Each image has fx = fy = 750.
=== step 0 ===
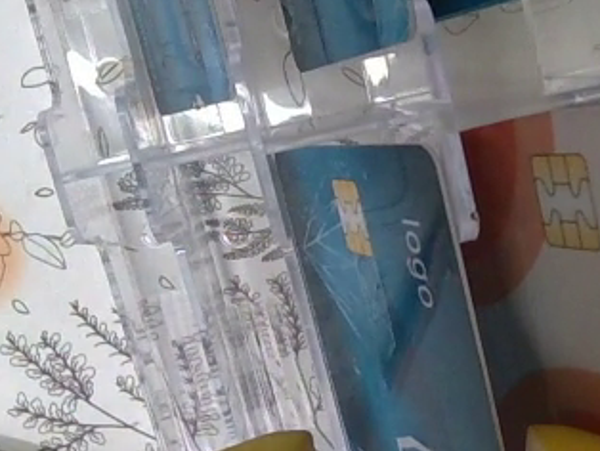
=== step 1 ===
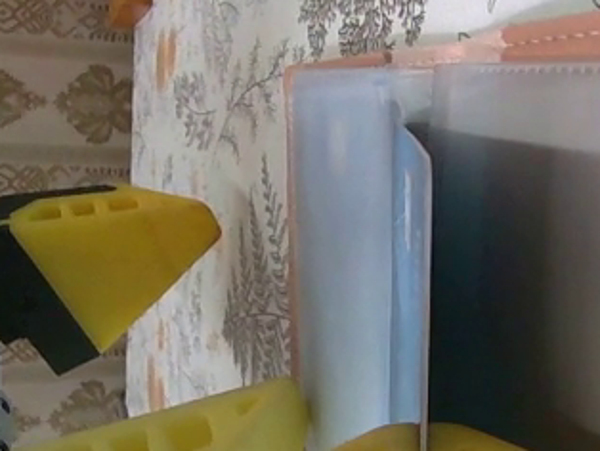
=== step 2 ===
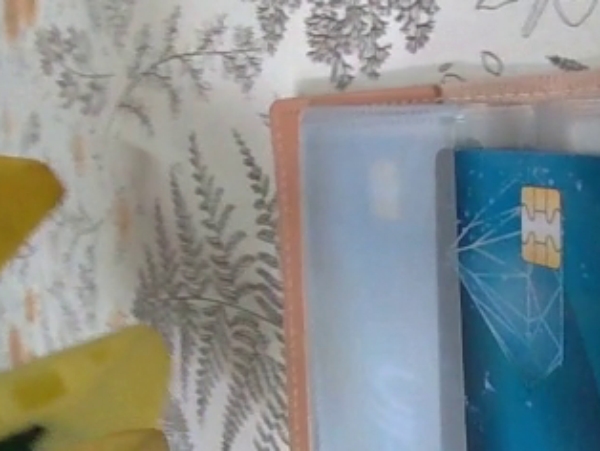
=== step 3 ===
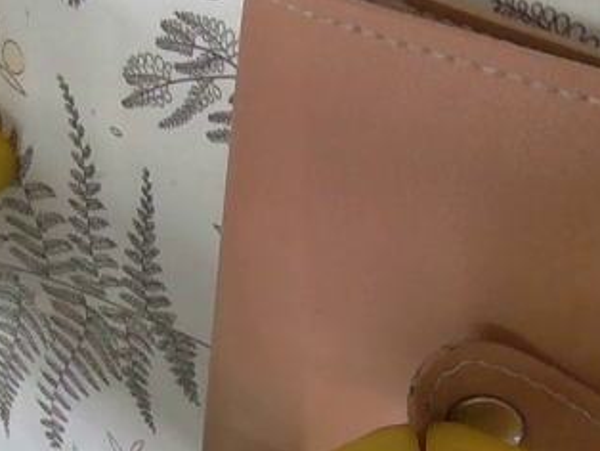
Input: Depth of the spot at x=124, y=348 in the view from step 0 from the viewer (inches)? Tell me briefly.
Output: Looks like 7.7 in.
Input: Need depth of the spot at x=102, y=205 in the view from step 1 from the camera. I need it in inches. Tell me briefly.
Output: Maybe 10.3 in.
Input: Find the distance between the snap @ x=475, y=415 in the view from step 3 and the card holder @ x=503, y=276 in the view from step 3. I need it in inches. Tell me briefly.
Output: Just about 0.7 in.
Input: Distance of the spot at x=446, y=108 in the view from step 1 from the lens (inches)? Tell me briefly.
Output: Roughly 4.7 in from the viewpoint.
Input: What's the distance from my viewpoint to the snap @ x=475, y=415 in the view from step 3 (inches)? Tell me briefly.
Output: 3.5 in or so.
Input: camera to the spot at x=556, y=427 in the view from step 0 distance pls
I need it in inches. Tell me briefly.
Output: About 3.3 in.
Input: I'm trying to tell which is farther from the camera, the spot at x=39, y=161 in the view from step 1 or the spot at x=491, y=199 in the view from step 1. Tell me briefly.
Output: the spot at x=39, y=161 in the view from step 1
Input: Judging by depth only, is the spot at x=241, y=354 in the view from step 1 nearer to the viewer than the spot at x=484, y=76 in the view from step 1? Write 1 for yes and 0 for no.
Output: 0
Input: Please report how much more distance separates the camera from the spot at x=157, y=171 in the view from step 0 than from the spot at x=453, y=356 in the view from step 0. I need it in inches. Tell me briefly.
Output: Roughly 3.7 in.
